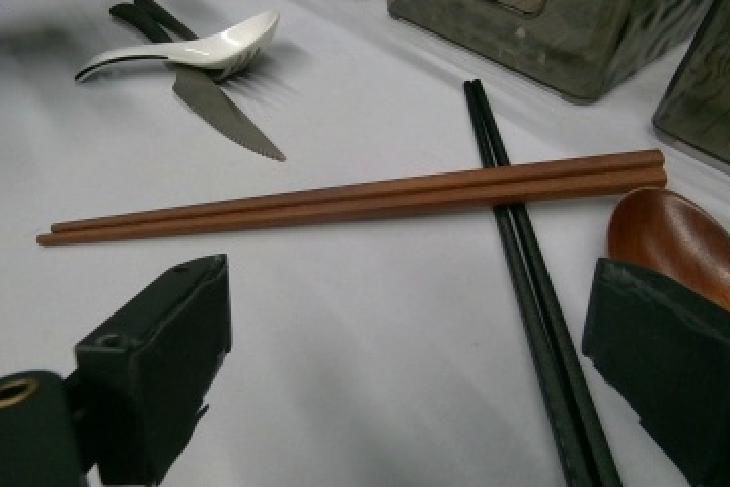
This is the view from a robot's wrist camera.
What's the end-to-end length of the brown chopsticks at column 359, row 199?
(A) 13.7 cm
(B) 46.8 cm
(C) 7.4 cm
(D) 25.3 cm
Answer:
D
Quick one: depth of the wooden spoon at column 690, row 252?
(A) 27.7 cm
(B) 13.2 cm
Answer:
B
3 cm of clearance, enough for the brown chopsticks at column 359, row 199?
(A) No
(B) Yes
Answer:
B
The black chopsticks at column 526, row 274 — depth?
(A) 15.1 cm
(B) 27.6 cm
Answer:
A
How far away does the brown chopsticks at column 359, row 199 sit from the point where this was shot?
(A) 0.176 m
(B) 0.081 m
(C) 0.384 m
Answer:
A
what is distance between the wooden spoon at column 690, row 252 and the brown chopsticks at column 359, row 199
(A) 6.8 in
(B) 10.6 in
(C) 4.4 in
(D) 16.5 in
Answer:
C
